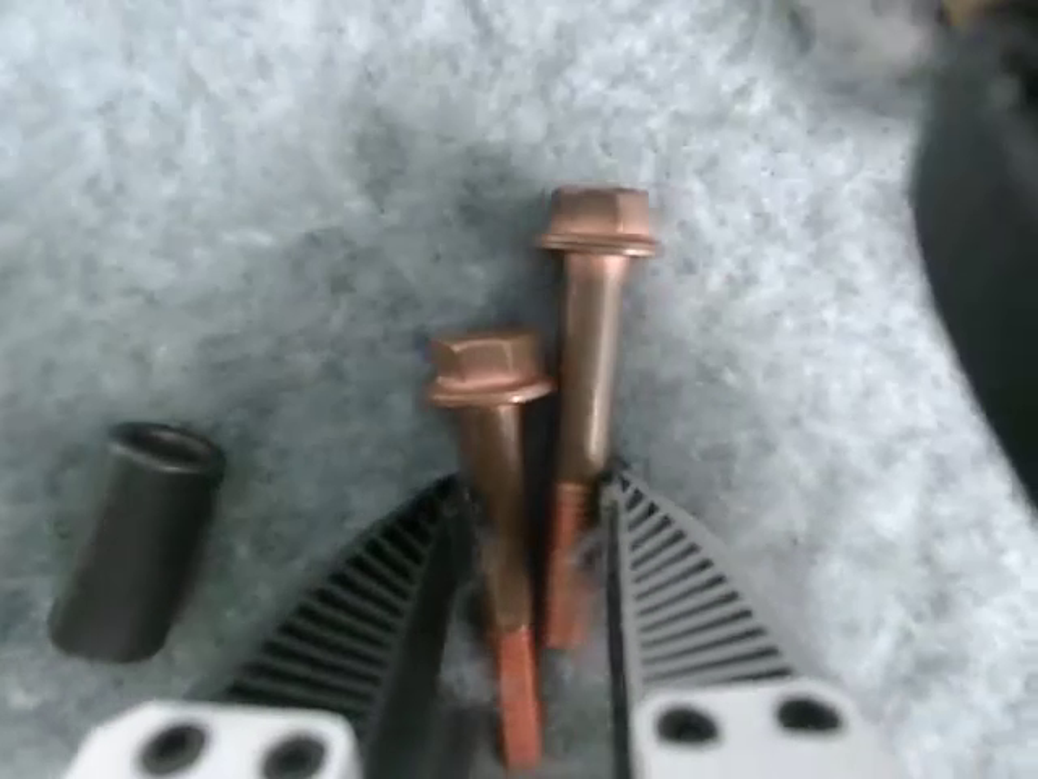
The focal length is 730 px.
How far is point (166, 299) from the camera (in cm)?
11.0
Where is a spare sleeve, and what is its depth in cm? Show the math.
Position in the image: (138, 537)
Opposite edges: (101, 661), (178, 428)
Apparent size = sqrt((178 - 101)**2 + (661 - 428)**2) = 245 px
True size ~ 3.7 cm
Distance = focal length * true size / apparent size = 730 * 3.7 / 245 = 11.0 cm
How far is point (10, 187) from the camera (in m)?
0.108
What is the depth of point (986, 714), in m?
0.120
